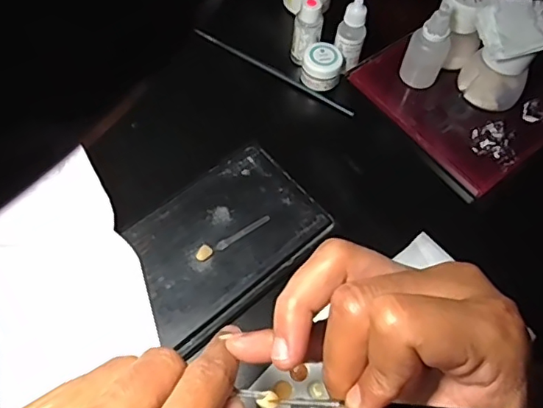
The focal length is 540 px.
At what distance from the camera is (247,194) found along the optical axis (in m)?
0.38

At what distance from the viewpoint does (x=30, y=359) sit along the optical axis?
32.2 centimetres

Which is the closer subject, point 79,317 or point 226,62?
point 79,317

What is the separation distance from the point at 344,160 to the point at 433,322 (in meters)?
0.24

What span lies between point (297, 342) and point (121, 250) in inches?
6.62

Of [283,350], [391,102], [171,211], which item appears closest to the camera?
[283,350]

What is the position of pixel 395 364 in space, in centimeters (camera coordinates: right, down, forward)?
(4.2, 5.5, 19.0)

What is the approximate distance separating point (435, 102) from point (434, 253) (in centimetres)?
14.0

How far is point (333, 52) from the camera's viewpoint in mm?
428

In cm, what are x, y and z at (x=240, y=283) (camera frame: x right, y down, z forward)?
(-1.9, 5.0, 34.6)

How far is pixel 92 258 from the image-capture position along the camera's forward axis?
0.34 metres

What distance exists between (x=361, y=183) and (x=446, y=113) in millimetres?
102

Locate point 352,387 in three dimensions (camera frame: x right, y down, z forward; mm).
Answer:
(31, 69, 212)

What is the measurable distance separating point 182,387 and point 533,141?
1.130 ft

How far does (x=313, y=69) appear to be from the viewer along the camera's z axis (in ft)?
1.40

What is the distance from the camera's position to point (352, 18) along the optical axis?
410 mm

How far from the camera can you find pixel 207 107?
16.80 inches

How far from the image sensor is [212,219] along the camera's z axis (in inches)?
14.40

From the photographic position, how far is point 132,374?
213 millimetres

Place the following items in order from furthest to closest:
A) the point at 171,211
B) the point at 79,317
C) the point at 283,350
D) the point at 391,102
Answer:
the point at 391,102
the point at 171,211
the point at 79,317
the point at 283,350

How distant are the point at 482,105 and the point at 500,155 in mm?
46

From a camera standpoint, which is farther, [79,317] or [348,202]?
[348,202]

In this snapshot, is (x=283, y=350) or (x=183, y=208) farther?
(x=183, y=208)
